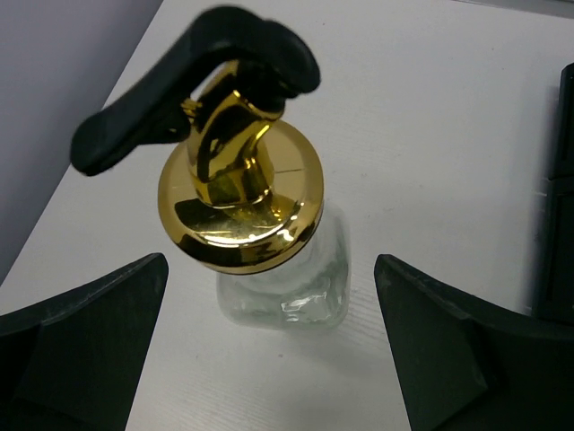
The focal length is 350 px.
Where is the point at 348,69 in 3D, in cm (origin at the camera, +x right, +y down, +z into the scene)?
(7.3, -16.8, 38.9)

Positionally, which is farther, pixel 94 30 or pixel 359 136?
pixel 94 30

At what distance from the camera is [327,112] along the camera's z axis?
0.374 metres

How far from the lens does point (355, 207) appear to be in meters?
0.336

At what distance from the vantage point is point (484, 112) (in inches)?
13.88

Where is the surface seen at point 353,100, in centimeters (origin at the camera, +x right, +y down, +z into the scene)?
(7.6, -12.9, 37.5)

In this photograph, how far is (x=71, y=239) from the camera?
1.184 ft

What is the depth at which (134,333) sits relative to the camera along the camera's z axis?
11.8 cm

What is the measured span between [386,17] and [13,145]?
43.8 cm

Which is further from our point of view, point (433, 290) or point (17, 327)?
point (433, 290)

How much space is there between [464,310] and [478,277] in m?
0.253

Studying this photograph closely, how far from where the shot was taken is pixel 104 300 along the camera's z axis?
9.9 cm

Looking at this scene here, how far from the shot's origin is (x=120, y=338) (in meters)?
0.108

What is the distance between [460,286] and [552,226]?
85 millimetres

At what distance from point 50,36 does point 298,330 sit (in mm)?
396

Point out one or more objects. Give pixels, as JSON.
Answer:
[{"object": "gold-topped bottle", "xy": [242, 206]}]

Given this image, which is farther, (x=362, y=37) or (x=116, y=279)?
(x=362, y=37)

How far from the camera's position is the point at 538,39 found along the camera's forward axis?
1.223ft
